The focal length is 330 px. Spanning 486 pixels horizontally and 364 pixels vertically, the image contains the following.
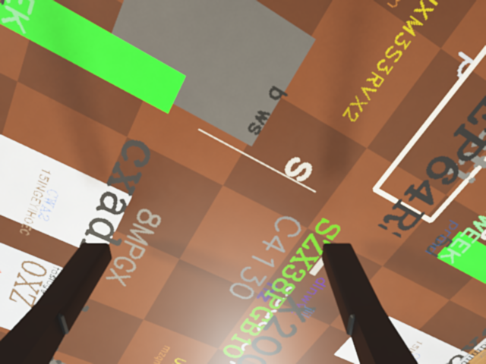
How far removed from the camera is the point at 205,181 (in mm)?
118

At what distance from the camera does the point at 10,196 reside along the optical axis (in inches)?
4.71

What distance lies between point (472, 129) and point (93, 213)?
0.452 ft

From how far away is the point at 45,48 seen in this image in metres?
0.100

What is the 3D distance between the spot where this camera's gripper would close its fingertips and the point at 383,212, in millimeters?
64

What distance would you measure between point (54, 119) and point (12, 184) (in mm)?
31

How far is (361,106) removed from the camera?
0.108m

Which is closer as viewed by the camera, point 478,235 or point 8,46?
point 8,46

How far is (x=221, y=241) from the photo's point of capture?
0.421 ft

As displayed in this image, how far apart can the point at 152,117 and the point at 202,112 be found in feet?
0.054

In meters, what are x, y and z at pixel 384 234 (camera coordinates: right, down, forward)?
(0.055, 0.021, 0.128)

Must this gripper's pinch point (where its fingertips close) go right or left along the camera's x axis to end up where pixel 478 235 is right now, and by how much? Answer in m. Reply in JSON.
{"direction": "right", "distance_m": 0.102}

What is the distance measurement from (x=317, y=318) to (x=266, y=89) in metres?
0.101

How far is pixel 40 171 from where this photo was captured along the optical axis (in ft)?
0.380

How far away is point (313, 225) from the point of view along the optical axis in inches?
4.95

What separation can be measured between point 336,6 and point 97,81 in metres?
0.077

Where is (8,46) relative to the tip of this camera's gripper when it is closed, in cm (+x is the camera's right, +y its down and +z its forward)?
(-6.2, -6.5, -1.4)

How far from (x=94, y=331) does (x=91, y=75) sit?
11.1 cm

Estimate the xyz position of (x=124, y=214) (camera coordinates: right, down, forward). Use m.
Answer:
(-0.045, 0.012, 0.123)

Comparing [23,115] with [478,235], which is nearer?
[23,115]

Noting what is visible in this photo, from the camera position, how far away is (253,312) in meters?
0.143

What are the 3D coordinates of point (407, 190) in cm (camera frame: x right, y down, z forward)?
(6.1, 0.3, 12.0)

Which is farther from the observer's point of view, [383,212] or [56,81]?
[383,212]

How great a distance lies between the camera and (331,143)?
113 millimetres
